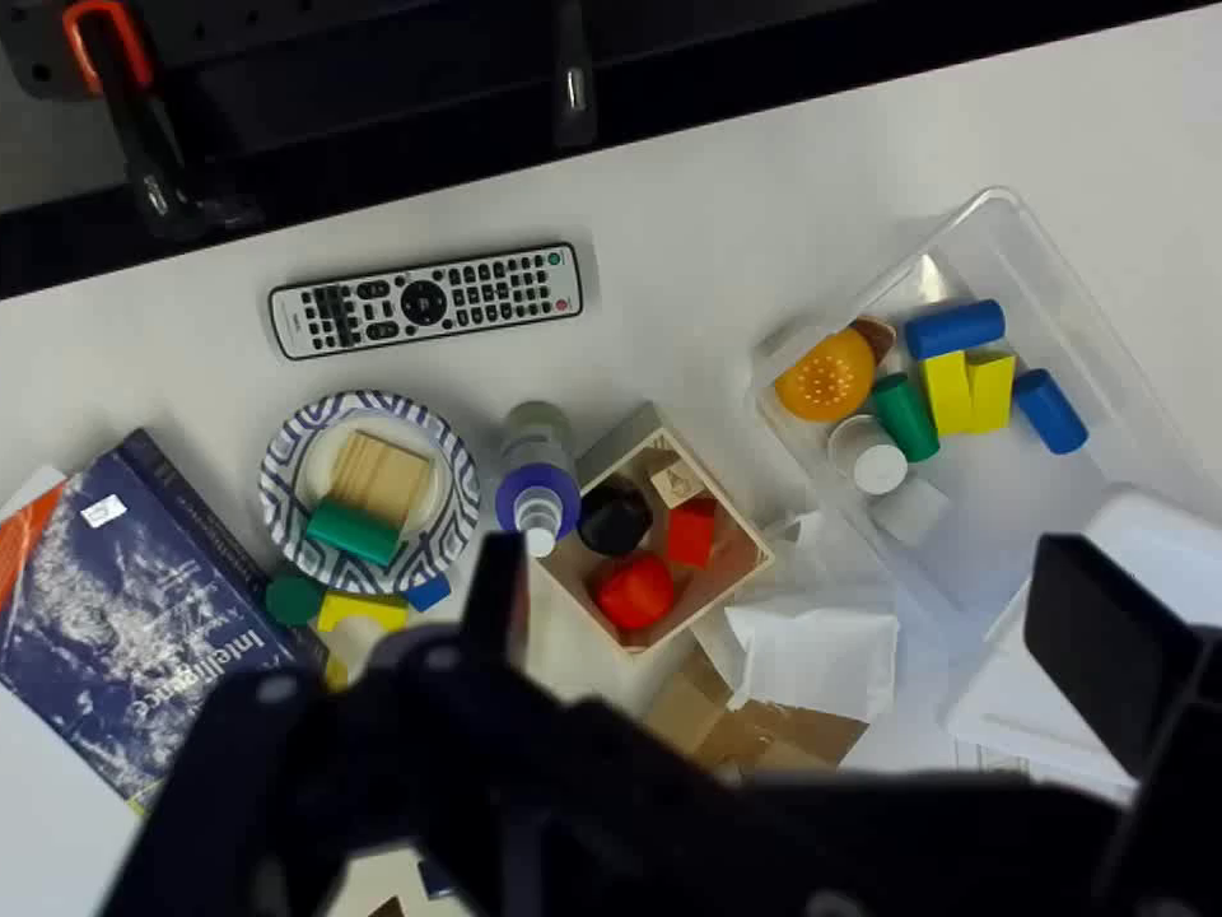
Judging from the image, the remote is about 20.1 cm long.
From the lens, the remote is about 60.7 cm away.
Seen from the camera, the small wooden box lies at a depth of 61.3 cm.
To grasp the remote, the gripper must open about 4.7 cm.
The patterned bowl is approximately 14.6 cm in width.
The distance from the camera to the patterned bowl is 65.7 cm.
